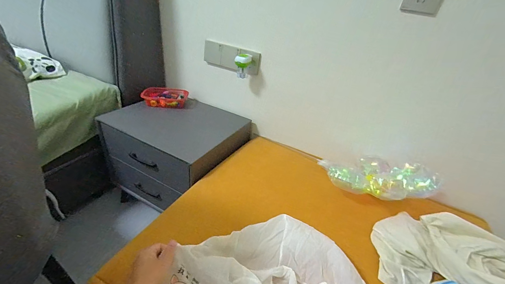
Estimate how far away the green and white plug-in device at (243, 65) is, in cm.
92.0
